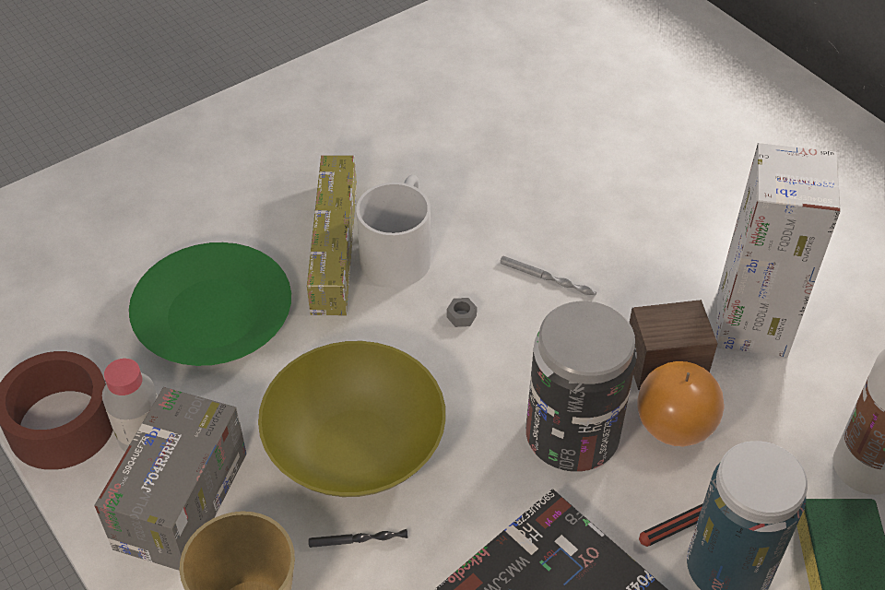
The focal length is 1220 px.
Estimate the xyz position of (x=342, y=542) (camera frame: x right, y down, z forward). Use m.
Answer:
(-0.085, 0.210, 1.030)

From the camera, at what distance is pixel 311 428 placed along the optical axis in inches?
43.54

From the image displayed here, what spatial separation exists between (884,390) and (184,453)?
571mm

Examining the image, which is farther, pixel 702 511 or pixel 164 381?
pixel 164 381

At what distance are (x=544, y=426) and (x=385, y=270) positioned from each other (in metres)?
0.254

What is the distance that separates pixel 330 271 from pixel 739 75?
581mm

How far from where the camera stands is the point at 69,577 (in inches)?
72.58

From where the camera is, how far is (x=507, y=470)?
108.3 centimetres

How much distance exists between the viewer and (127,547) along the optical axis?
39.98 inches

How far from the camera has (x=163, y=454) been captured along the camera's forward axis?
3.297 feet

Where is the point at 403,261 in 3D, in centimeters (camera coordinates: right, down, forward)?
(-3.8, -3.3, 119.4)

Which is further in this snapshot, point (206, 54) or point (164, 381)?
point (206, 54)

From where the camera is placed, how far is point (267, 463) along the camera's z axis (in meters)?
1.088

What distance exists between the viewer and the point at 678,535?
1.042 meters

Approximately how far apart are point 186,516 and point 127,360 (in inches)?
5.90

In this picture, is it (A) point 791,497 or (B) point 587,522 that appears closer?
(A) point 791,497

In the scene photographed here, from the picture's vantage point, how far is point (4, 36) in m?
2.695
